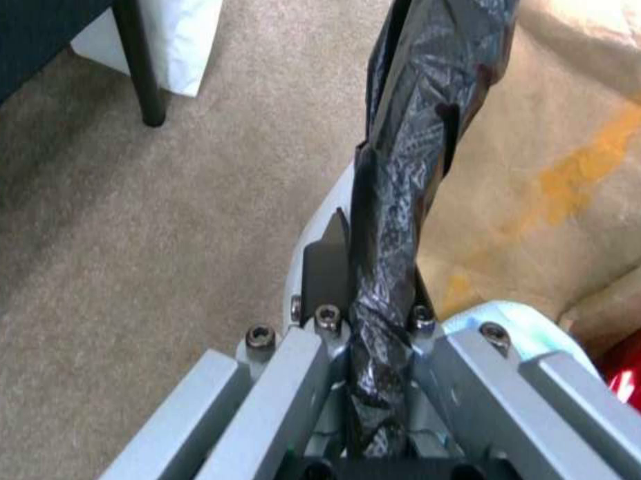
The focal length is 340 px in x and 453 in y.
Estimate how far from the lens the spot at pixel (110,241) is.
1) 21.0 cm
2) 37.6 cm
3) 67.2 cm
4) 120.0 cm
2
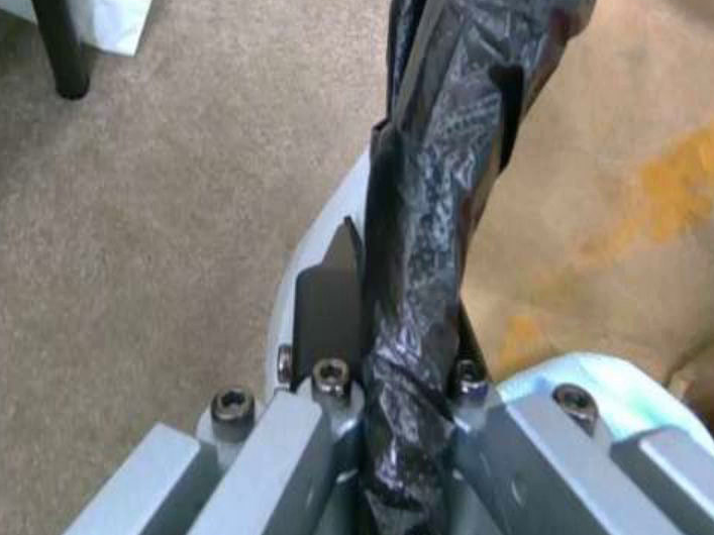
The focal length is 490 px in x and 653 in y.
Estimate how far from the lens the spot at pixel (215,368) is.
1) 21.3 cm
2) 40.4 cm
2
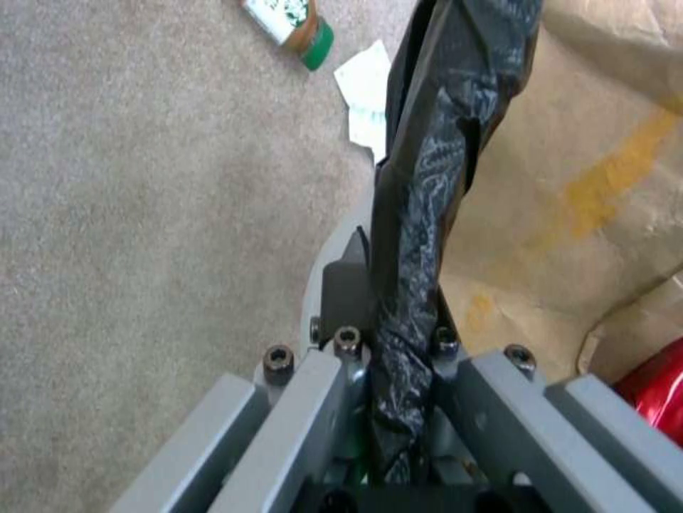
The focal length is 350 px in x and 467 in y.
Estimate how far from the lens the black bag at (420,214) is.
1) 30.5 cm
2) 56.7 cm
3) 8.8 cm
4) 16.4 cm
3
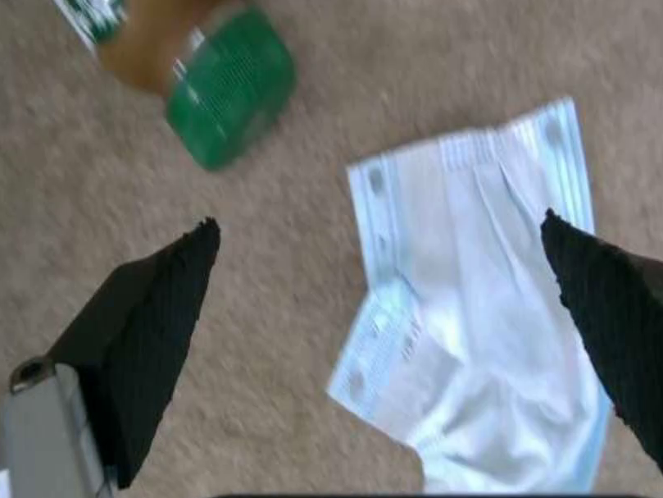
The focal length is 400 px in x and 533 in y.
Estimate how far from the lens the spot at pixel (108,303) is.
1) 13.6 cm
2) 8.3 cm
2
